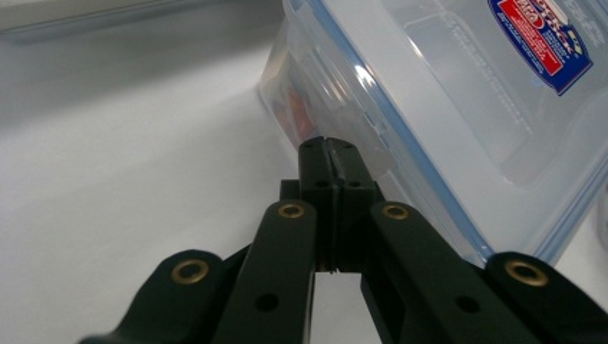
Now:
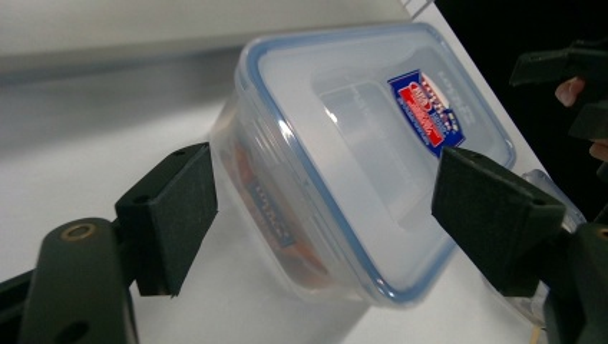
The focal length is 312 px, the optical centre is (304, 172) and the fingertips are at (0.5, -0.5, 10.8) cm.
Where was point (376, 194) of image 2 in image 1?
[474, 137]
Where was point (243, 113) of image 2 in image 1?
[296, 45]
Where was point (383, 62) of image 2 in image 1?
out of view
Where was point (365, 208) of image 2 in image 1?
[463, 154]
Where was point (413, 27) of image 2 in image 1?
out of view
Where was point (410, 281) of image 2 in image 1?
[526, 250]
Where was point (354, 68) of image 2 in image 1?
out of view
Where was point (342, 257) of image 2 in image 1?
[432, 218]
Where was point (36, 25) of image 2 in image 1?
out of view
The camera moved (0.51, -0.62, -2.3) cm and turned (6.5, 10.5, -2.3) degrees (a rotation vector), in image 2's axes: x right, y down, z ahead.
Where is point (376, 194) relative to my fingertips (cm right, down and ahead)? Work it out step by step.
In image 1: (474, 137)
Lens distortion: small
Without the rotation = (474, 137) rotated by (-6.5, -10.5, 2.3) degrees = (406, 179)
Shift in x = 406 − 376 = 30 px
Pixels from centre = 406 − 304 = 102 px
Depth = (focal length × move right − pixels from centre × move ahead) ÷ shift = (312 × 0.51 − 102 × (-2.3)) ÷ 30 = (159.12 − (-234.6)) ÷ 30 = 393.72 ÷ 30 = 13.1 cm
Right of the camera = (x − centre x) × depth ÷ focal length = (376 − 304) × 13.1 ÷ 312 = 3.0 cm
Down from the camera = (y − centre y) × depth ÷ focal length = (194 − 172) × 13.1 ÷ 312 = 0.9 cm
From the fingertips = (right, down, depth) − fingertips = (3.0, 0.9, 13.1) − (0.5, -0.5, 10.8) = (2.5, 1.4, 2.3) cm
If I closed now, would that point be between the fingertips? no
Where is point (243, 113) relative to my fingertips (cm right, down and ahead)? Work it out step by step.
In image 1: (296, 45)
Lens distortion: small
Without the rotation = (296, 45) rotated by (-6.5, -10.5, 2.3) degrees = (244, 81)
Shift in y = 81 − 113 = -32 px
Pixels from centre = 81 − 172 = -91 px
Depth = (focal length × move down − pixels from centre × move ahead) ÷ shift = (312 × (-0.62) − (-91) × (-2.3)) ÷ (-32) = (-193.44 − 209.3) ÷ (-32) = -402.74 ÷ (-32) = 12.6 cm
Right of the camera = (x − centre x) × depth ÷ focal length = (243 − 304) × 12.6 ÷ 312 = -2.5 cm
Down from the camera = (y − centre y) × depth ÷ focal length = (113 − 172) × 12.6 ÷ 312 = -2.4 cm
From the fingertips = (right, down, depth) − fingertips = (-2.5, -2.4, 12.6) − (0.5, -0.5, 10.8) = (-3.0, -1.9, 1.8) cm
If I closed now, would that point be between the fingertips? no
